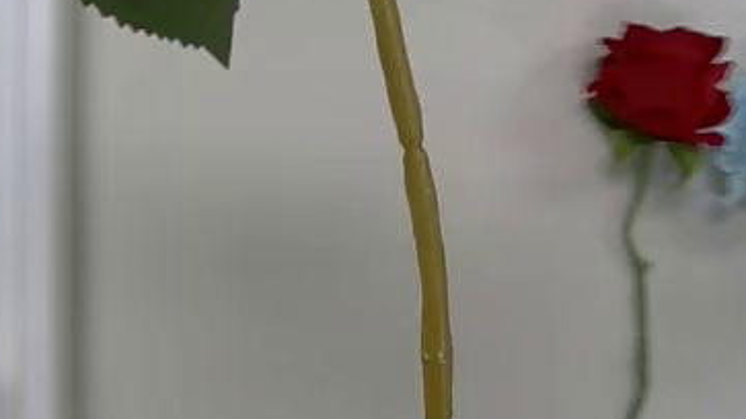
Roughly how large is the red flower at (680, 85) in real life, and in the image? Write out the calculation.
Real size ≈ 7.4 cm
Edge pixels: (600, 67), (726, 96)
Apparent size = sqrt((726 - 600)^2 + (96 - 67)^2) = 129 px
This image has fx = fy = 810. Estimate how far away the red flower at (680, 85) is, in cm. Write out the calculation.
Depth = focal length * real size / apparent size = 810 * 7.4 / 129 = 46.5 cm
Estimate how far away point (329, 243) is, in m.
0.425
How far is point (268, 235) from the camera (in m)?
0.414
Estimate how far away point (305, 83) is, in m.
0.426
